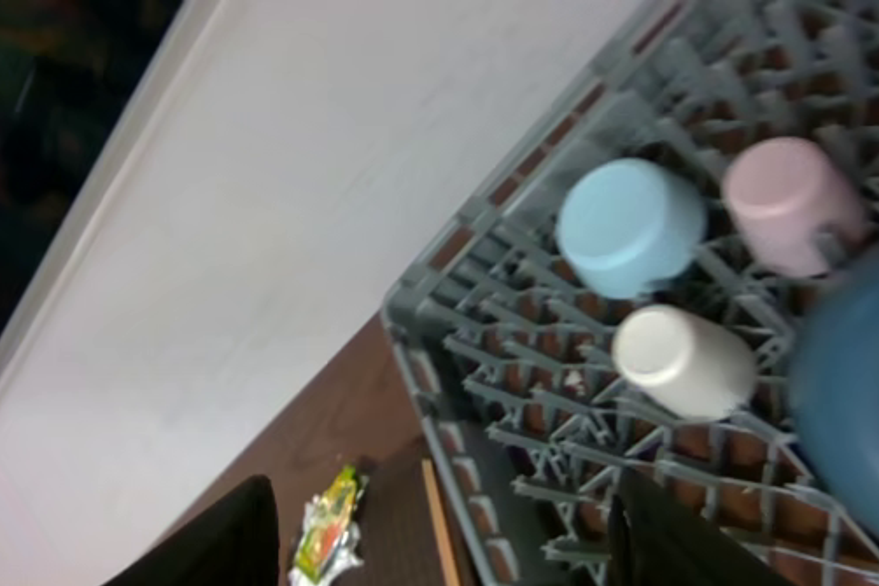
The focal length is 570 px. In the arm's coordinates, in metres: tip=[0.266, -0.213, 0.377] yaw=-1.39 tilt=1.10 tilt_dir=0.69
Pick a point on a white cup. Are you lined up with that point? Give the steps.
White cup: at (687, 361)
Going straight down, the gripper lands at: (877, 573)
Gap right in the image ≈ -0.052 m
Gap up in the image ≈ 0.122 m
Image right, in the arm's axes = (cos(yaw), sin(yaw)) = (cos(-1.39), sin(-1.39)) = (0.180, -0.984)
Image up, in the arm's axes = (-sin(yaw), cos(yaw)) = (0.984, 0.180)
Move = gap right · image right + gap up · image up = -0.052 · (0.180, -0.984) + 0.122 · (0.984, 0.180) = (0.111, 0.073) m
Goal = tip + move = (0.266, -0.213) + (0.111, 0.073) = (0.377, -0.140) m
Length of the move = √(0.111² + 0.073²) = 0.133 m
Lined up (within 0.02 m)? 0.133 ≥ 0.02, so no
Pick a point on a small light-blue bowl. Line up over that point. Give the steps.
Small light-blue bowl: at (632, 221)
Going straight down, the gripper lands at: (877, 573)
Gap right in the image ≈ -0.073 m
Gap up in the image ≈ 0.245 m
Image right, in the arm's axes = (cos(yaw), sin(yaw)) = (cos(-1.39), sin(-1.39)) = (0.180, -0.984)
Image up, in the arm's axes = (-sin(yaw), cos(yaw)) = (0.984, 0.180)
Move = gap right · image right + gap up · image up = -0.073 · (0.180, -0.984) + 0.245 · (0.984, 0.180) = (0.228, 0.116) m
Goal = tip + move = (0.266, -0.213) + (0.228, 0.116) = (0.494, -0.097) m
Length of the move = √(0.228² + 0.116²) = 0.256 m
Lined up before the move (within 0.02 m)? 0.256 ≥ 0.02, so no
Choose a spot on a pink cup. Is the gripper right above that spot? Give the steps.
Pink cup: at (792, 198)
Going straight down, the gripper lands at: (877, 573)
Gap right in the image ≈ 0.031 m (as if seen from straight overhead; perspective puts the point's pixel left of the landing spot)
Gap up in the image ≈ 0.205 m
Image right, in the arm's axes = (cos(yaw), sin(yaw)) = (cos(-1.39), sin(-1.39)) = (0.180, -0.984)
Image up, in the arm's axes = (-sin(yaw), cos(yaw)) = (0.984, 0.180)
Move = gap right · image right + gap up · image up = 0.031 · (0.180, -0.984) + 0.205 · (0.984, 0.180) = (0.207, 0.006) m
Goal = tip + move = (0.266, -0.213) + (0.207, 0.006) = (0.473, -0.207) m
Length of the move = √(0.207² + 0.006²) = 0.207 m
Lined up (within 0.02 m)? 0.207 ≥ 0.02, so no
